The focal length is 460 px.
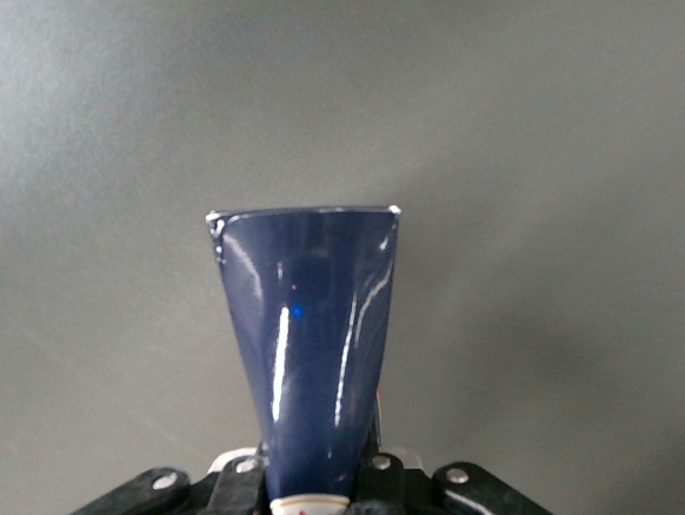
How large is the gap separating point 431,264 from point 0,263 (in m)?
0.241

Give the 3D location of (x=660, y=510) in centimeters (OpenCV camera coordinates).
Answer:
(17.5, 13.9, 24.1)

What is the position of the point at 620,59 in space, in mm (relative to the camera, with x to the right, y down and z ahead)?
(144, -102, 235)

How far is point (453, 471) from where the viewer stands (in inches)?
4.17

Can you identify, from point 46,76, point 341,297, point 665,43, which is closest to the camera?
point 341,297

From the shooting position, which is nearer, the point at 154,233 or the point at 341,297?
the point at 341,297

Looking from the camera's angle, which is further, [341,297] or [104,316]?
[104,316]

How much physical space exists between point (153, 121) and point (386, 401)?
0.198 m

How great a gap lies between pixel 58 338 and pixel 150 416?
0.223 feet

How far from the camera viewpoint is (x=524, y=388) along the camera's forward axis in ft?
0.800

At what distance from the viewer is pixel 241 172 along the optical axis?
249 millimetres

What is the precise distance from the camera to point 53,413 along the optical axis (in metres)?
0.261

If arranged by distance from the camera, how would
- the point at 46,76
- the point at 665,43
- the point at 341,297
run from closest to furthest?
1. the point at 341,297
2. the point at 665,43
3. the point at 46,76

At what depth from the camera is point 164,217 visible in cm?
25.3

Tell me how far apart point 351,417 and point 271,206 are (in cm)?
15.9

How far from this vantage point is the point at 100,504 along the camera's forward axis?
100mm

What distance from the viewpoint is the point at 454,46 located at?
0.240m

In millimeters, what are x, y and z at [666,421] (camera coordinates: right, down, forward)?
(176, 89, 239)

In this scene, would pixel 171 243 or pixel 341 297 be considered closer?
pixel 341 297

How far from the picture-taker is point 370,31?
0.243 metres

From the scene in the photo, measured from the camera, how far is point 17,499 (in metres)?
0.264

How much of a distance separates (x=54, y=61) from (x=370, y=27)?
0.563 feet

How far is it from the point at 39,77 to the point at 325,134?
16.0 cm
